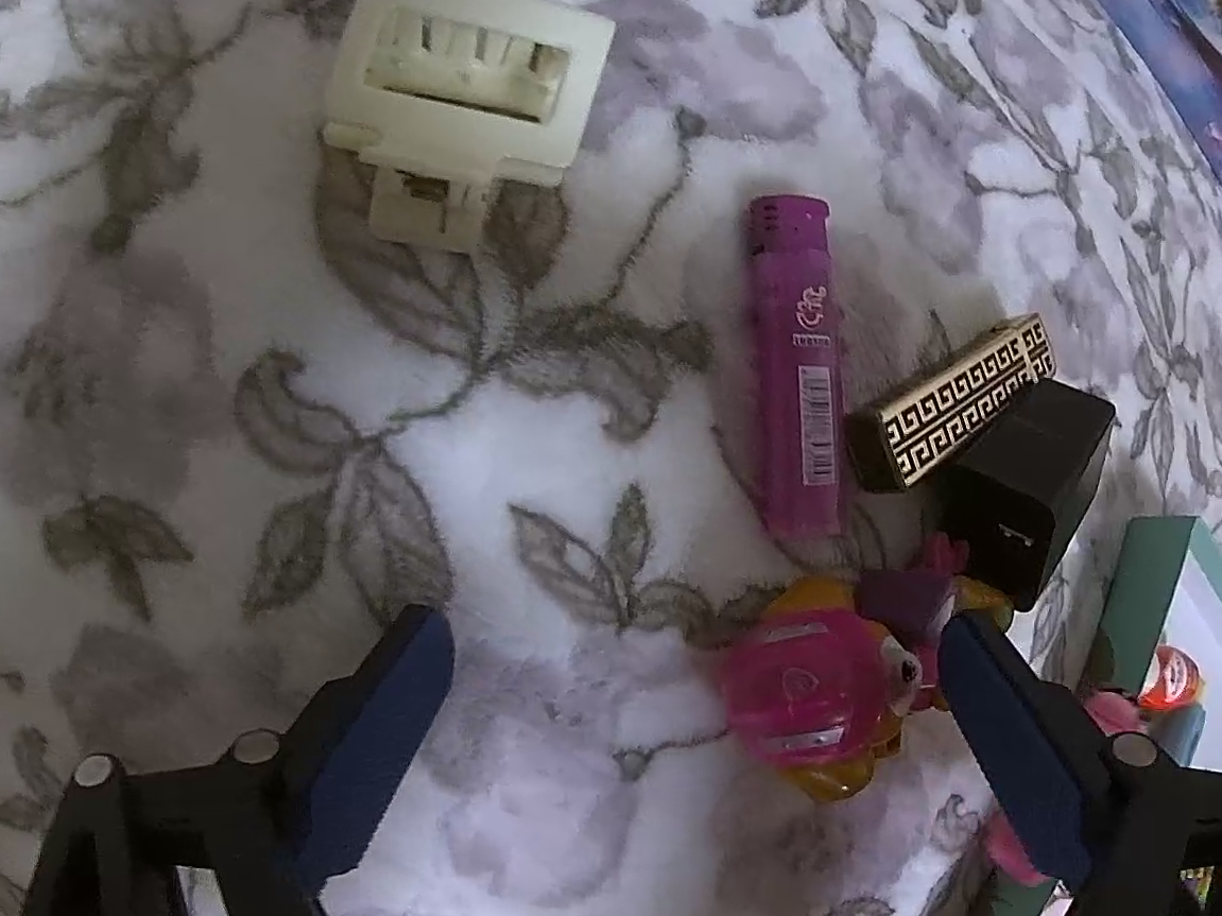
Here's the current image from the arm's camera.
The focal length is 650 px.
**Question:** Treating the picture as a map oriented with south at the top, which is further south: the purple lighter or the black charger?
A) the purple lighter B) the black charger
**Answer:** A

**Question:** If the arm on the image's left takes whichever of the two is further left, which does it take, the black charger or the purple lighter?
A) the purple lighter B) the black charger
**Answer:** A

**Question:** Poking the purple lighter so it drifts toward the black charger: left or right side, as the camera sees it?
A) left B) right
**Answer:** A

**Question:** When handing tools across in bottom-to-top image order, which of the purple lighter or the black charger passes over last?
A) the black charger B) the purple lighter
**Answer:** B

